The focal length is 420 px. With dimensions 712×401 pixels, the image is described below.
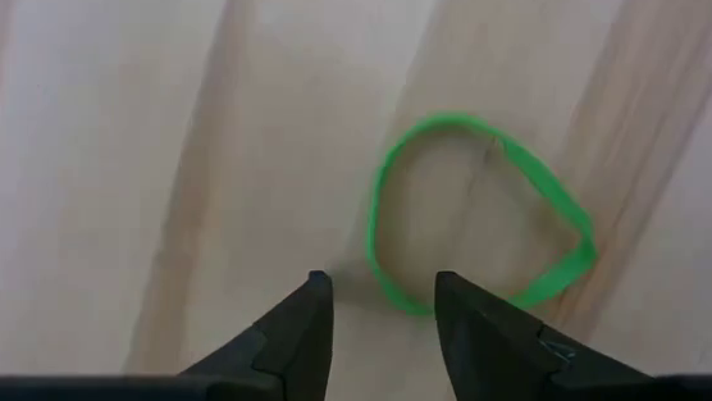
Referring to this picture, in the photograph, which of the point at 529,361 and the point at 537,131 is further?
the point at 537,131

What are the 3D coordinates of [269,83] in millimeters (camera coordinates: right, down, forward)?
(-21, -29, 103)

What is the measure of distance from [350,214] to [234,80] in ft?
0.147

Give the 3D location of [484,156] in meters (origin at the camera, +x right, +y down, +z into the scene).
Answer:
(0.035, -0.012, 0.113)

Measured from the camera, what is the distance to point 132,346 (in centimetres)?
11.2

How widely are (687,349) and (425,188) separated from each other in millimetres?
103

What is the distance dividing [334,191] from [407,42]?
1.64 inches

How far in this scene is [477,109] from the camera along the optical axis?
11.0cm

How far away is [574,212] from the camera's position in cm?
11.7

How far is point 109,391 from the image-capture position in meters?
0.034

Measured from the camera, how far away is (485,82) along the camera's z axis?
0.109m

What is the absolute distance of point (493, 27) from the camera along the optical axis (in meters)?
0.107

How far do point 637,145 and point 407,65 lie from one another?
0.069 metres

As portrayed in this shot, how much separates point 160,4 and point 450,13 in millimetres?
70

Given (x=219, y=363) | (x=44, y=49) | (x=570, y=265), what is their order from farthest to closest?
1. (x=570, y=265)
2. (x=44, y=49)
3. (x=219, y=363)

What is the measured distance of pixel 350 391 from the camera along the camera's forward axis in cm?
12.2

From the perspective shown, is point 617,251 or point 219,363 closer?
point 219,363

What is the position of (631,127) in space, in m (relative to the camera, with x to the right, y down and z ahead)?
(0.076, -0.020, 0.116)

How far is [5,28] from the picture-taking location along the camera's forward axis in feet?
0.311

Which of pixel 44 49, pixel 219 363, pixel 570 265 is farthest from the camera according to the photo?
pixel 570 265

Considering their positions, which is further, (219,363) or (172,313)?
(172,313)

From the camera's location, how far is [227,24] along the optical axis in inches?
3.93

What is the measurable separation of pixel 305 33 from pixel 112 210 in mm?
66
